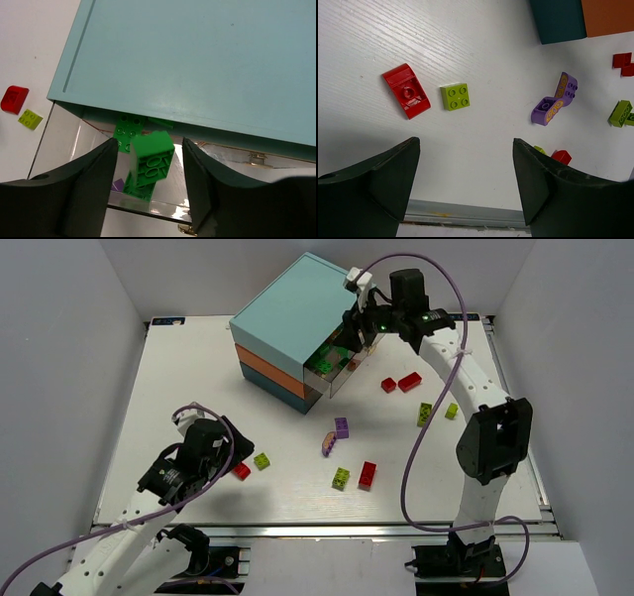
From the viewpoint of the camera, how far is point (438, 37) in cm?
25.0

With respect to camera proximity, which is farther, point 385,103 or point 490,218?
point 490,218

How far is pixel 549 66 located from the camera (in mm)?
355

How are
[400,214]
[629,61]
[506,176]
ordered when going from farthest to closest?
1. [629,61]
2. [506,176]
3. [400,214]

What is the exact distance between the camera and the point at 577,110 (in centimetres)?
42.4

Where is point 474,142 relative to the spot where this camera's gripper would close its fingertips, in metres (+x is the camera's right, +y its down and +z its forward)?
(0.009, 0.018, 0.161)

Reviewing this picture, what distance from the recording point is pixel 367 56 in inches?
8.51

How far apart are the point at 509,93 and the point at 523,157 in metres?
0.222

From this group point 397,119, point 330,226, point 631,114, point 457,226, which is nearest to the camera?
point 330,226

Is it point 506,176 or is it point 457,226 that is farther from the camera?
point 506,176

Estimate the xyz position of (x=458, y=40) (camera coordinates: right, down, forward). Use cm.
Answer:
(-1.9, -10.9, 26.3)

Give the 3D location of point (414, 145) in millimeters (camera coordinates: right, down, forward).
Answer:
(-41, 17, 135)

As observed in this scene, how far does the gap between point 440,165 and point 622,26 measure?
289 millimetres

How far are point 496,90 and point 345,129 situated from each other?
21.2 cm

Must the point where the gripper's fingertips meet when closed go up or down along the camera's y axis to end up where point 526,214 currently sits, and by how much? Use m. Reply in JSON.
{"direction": "down", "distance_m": 0.038}

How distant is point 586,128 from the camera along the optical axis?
1.492 ft

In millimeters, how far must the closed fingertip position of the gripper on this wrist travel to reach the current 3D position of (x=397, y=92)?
120

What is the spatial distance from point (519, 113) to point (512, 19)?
0.499 feet

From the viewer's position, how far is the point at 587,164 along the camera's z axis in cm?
49.1

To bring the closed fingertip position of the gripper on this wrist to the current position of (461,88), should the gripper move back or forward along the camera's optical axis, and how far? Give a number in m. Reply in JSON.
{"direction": "forward", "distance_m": 0.107}

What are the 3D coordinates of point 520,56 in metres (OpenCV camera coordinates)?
(0.080, -0.105, 0.319)

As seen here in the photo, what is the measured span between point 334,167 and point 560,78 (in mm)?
390

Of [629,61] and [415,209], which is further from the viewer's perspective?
[629,61]

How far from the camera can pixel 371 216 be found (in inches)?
3.14

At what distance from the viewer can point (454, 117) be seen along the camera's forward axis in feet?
0.930

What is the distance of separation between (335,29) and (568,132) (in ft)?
1.426

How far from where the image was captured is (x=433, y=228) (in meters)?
0.302
